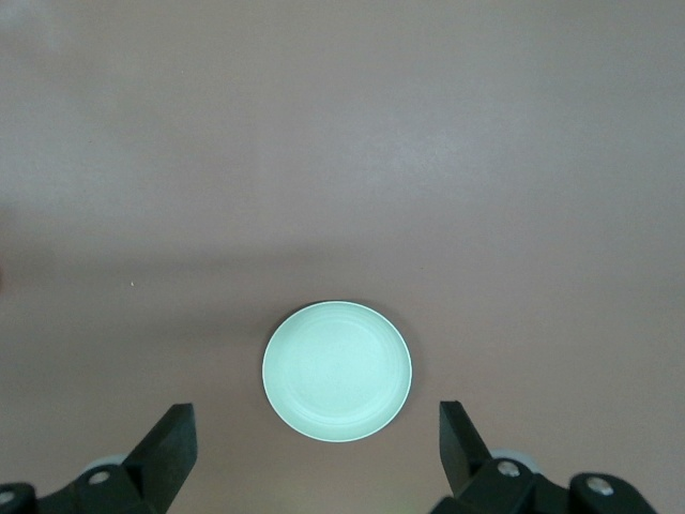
Which is the more distant of the spot at pixel (110, 43) and the spot at pixel (249, 471)? Answer: the spot at pixel (249, 471)
Need the closer of the spot at pixel (152, 458) and the spot at pixel (212, 444) to the camera. Answer: the spot at pixel (152, 458)
What distance is the spot at pixel (102, 281) from the camera at? Answer: about 24.6 inches
